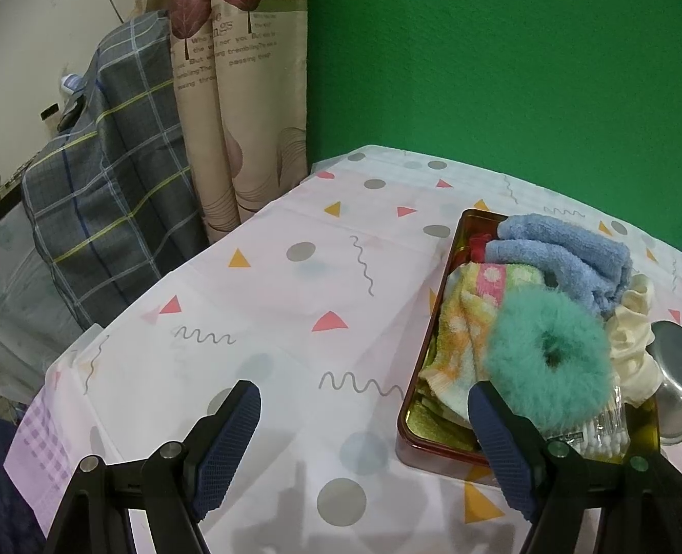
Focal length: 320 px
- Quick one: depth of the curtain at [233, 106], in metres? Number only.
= 0.386
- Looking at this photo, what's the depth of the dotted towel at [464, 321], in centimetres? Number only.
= 19.8
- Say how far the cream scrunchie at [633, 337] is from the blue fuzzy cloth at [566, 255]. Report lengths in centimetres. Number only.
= 7.4
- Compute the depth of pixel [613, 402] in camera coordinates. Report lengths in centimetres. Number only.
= 12.3
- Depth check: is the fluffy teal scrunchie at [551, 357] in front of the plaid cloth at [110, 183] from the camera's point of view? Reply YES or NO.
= YES
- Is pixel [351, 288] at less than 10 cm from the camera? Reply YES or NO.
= NO
